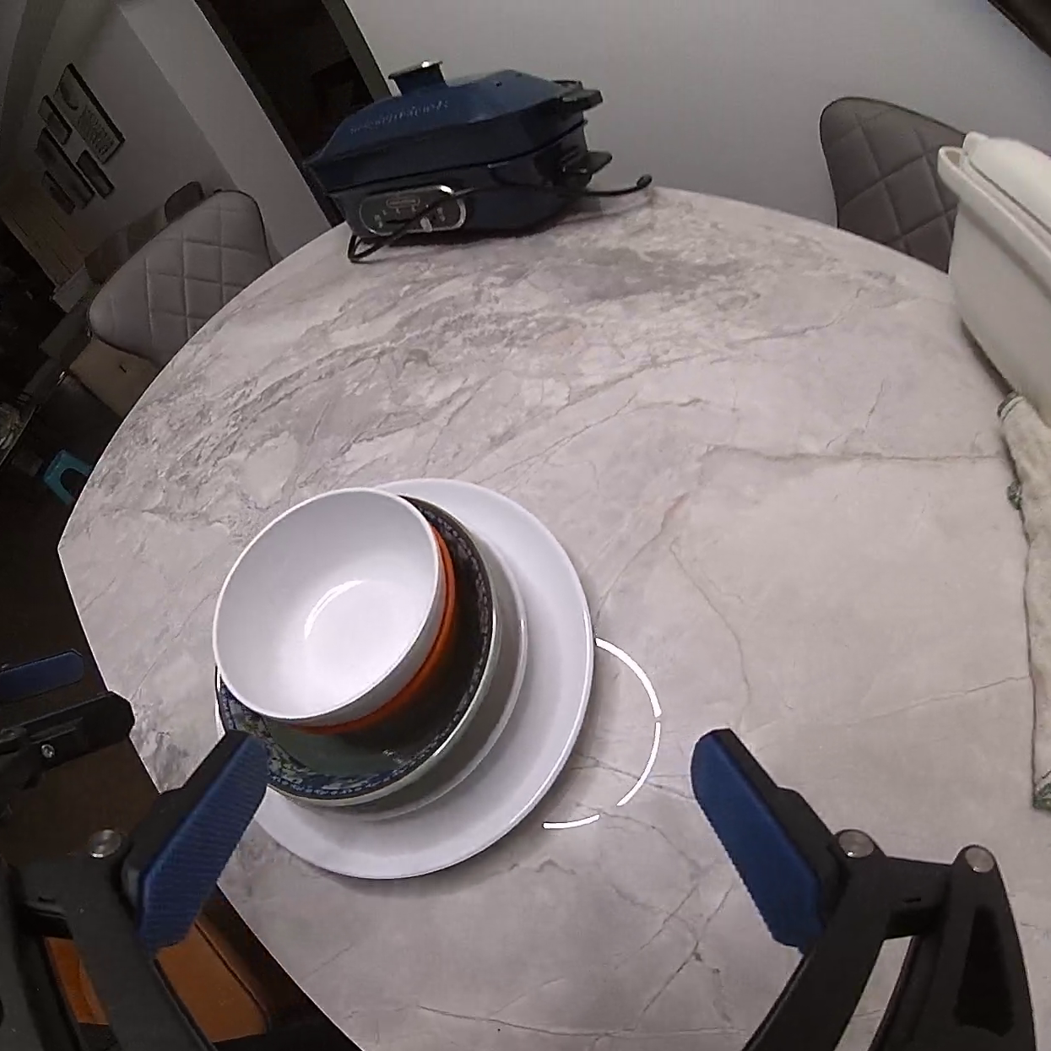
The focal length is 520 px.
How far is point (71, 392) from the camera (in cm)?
278.4
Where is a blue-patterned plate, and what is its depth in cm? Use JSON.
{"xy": [355, 767], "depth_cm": 20.8}
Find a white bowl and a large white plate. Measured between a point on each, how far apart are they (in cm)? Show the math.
White bowl: pixel (327, 614), depth ≈ 24.6 cm
Large white plate: pixel (416, 843), depth ≈ 21.8 cm
Gap across the image ≈ 11.5 cm
Depth gap = 24.6 − 21.8 = 2.8 cm
Straight-line distance = √(gap across the image² + depth gap²) = √(11.5² + 2.8²) = 11.8 cm
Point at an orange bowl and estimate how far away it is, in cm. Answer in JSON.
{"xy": [435, 661], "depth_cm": 19.4}
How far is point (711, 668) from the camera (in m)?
0.23
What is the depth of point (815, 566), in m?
0.23
